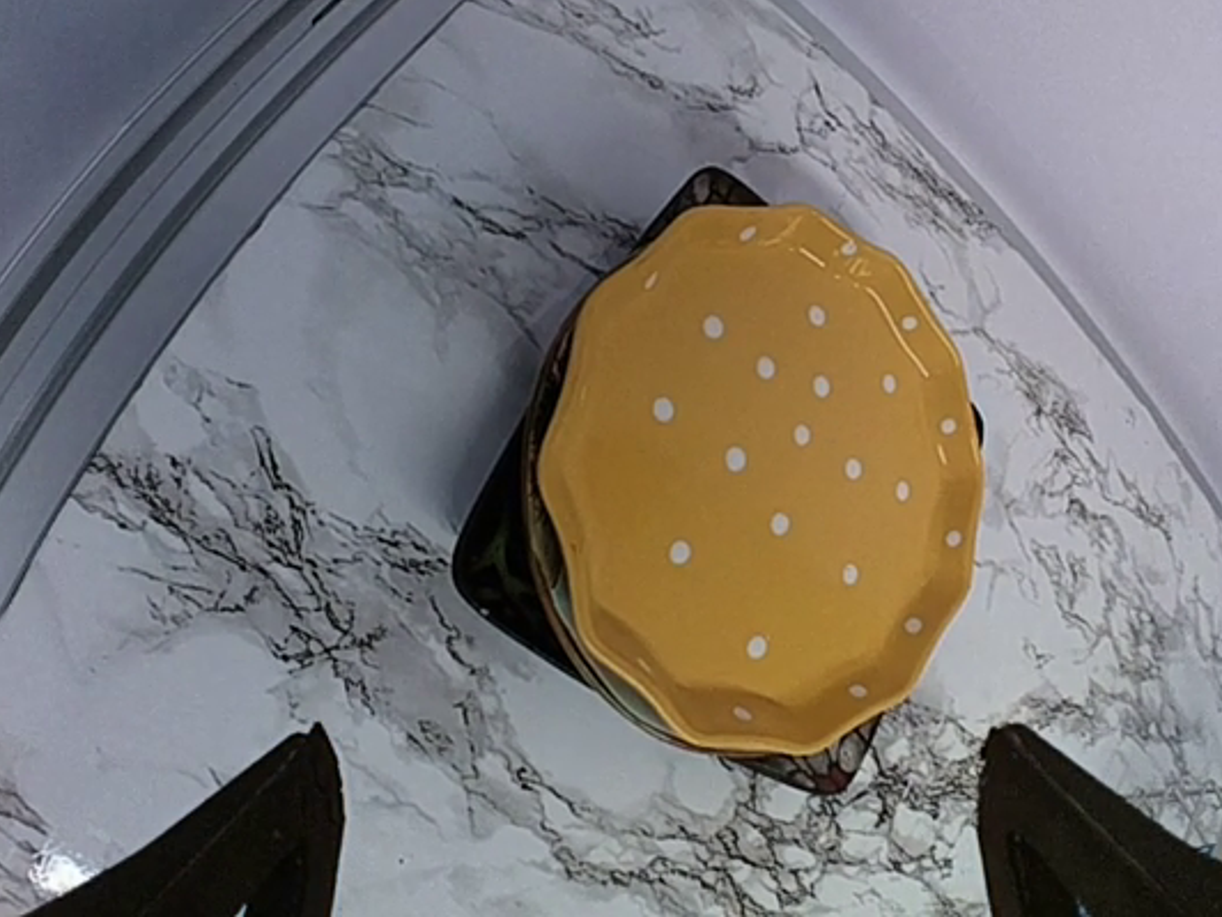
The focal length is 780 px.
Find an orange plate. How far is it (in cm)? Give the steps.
Position in the image: (763, 469)
Opposite edges: (760, 210), (760, 750)
Span in the image = 750 − 210 = 540 px
Real span ≈ 18.7 cm
Distance = focal length × real span / span in the image = 780 × 18.7 / 540 = 27.0 cm
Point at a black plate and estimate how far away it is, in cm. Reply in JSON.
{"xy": [501, 550], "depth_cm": 23.9}
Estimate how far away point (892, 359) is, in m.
0.308
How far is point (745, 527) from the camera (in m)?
0.264
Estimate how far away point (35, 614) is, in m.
0.181
